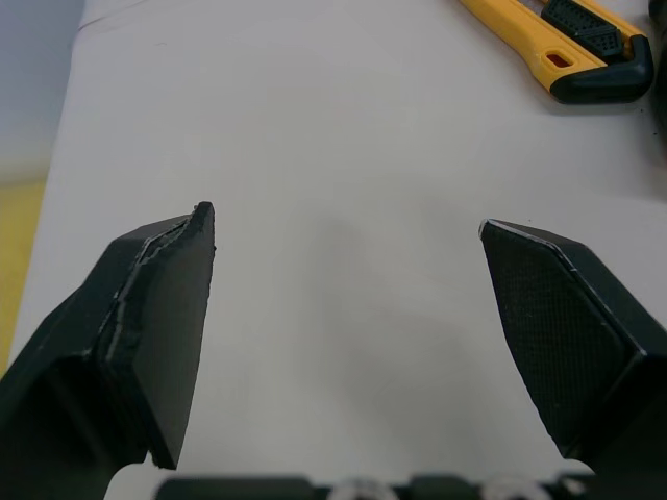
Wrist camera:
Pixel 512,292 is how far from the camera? It's 85 millimeters away.
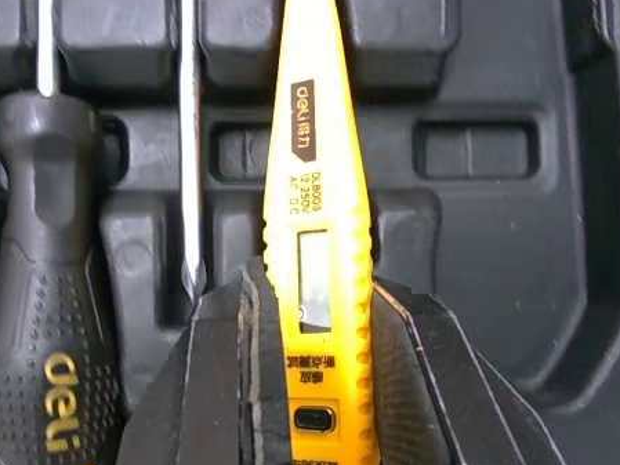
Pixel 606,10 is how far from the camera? It's 113 millimeters away.
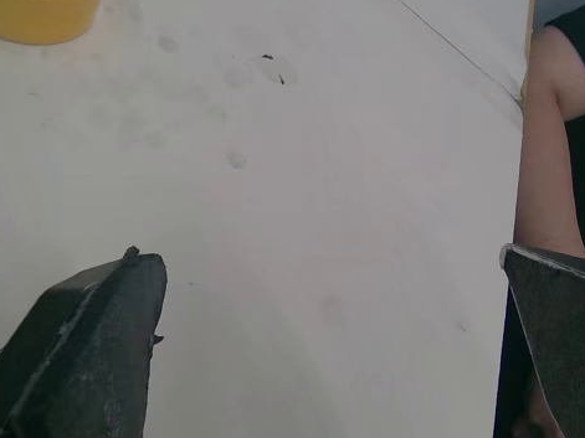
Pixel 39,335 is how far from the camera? It's 64 millimeters away.
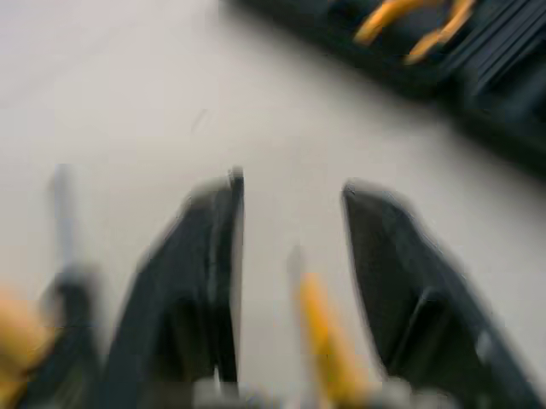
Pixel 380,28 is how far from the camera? It's 211 millimeters away.
